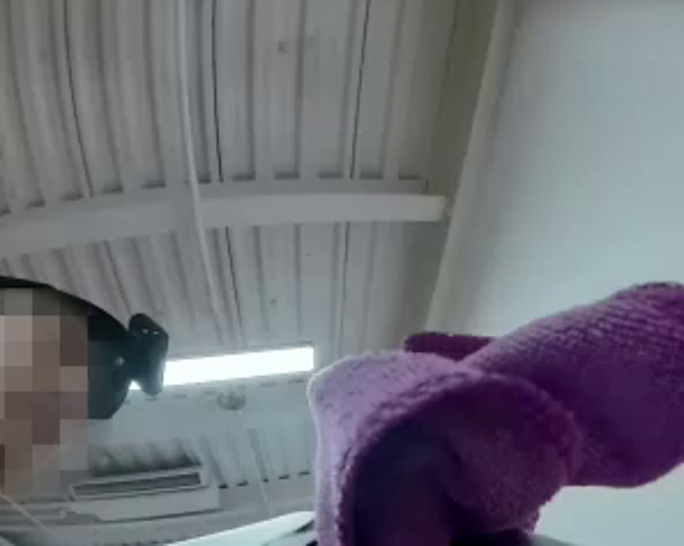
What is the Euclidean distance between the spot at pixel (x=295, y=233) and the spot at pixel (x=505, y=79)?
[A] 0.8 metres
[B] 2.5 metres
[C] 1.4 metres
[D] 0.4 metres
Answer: [C] 1.4 metres
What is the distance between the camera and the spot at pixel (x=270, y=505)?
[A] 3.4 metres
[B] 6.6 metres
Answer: [A] 3.4 metres
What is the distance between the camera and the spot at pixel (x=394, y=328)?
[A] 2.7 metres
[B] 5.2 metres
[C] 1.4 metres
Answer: [A] 2.7 metres
